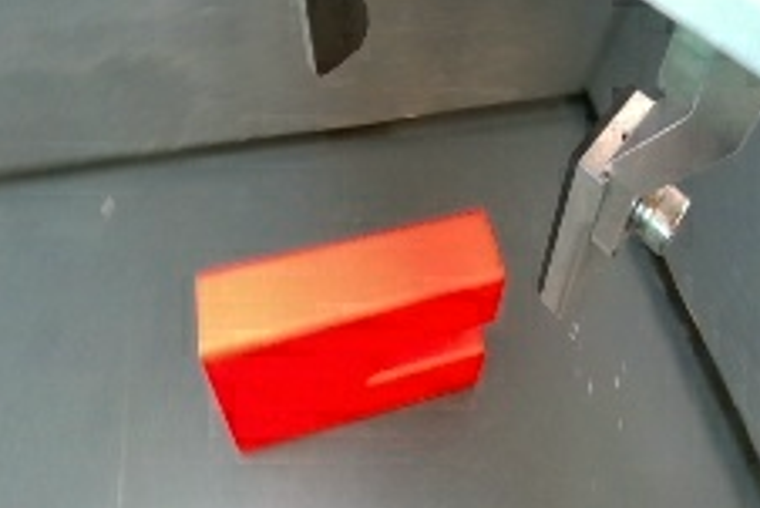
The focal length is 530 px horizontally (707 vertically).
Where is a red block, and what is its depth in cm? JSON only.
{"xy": [324, 338], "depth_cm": 17.2}
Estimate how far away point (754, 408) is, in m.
0.216
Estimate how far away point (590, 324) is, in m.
0.247
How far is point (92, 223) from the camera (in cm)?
25.5
